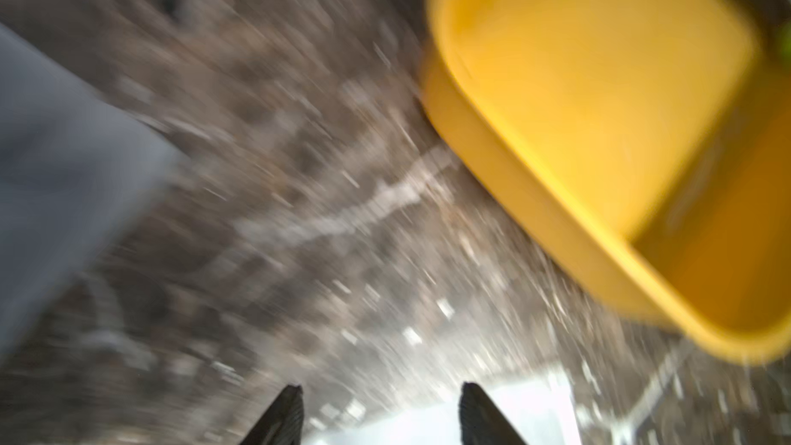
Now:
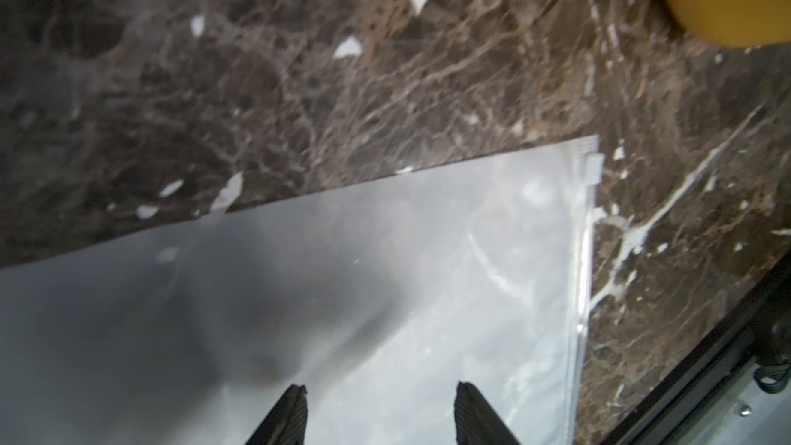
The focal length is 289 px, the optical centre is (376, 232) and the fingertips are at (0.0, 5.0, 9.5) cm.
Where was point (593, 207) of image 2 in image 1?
[577, 411]
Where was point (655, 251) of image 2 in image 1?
out of view
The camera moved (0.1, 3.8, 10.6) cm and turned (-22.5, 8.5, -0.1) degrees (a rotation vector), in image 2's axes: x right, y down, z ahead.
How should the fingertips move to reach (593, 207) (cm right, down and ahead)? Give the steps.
In image 1: (577, 411)
Lens distortion: small
Corrected for the turn = (577, 411) rotated by (22.5, -8.5, 0.1) degrees = (498, 272)
Disparity in x = 498 - 593 = -95 px
Pixels from centre = 498 - 376 = 122 px
Depth = (focal length * move right - pixels from centre * move ahead) / disparity = (289 * 0.1 - 122 * 10.6) / (-95) = (28.9 - 1293.2) / (-95) = -1264.3 / (-95) = 13.3 cm
Right of the camera = (x - centre x) * depth / focal length = (593 - 376) * 13.3 / 289 = 10.0 cm
Down from the camera = (y - centre y) * depth / focal length = (207 - 232) * 13.3 / 289 = -1.2 cm
Offset = (right, down, depth) - fingertips = (10.0, -1.2, 13.3) - (0.0, 5.0, 9.5) = (10.0, -6.2, 3.8) cm
Would the fingertips close on that exact spot? no
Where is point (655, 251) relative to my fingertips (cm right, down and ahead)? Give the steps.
In image 1: out of view, so can't triangulate
Depth by eye ~ 15.8 cm
Right of the camera = (x - centre x) * depth / focal length = (655 - 376) * 15.8 / 289 = 15.3 cm
Down from the camera = (y - centre y) * depth / focal length = (251 - 232) * 15.8 / 289 = 1.0 cm
Offset = (right, down, depth) - fingertips = (15.3, 1.0, 15.8) - (0.0, 5.0, 9.5) = (15.3, -4.0, 6.3) cm
Would the fingertips close on that exact spot? no
